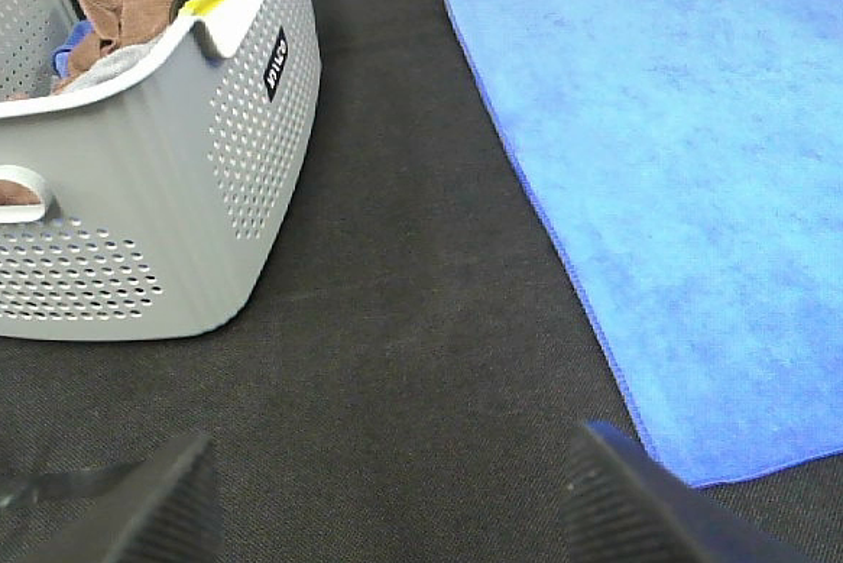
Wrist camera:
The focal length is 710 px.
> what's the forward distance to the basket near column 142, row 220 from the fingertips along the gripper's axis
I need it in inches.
Roughly 10 inches.
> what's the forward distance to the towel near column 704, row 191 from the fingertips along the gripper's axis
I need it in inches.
Roughly 15 inches.
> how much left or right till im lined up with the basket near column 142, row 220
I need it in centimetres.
12 centimetres to the left.
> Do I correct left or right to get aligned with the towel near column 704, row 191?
Right.
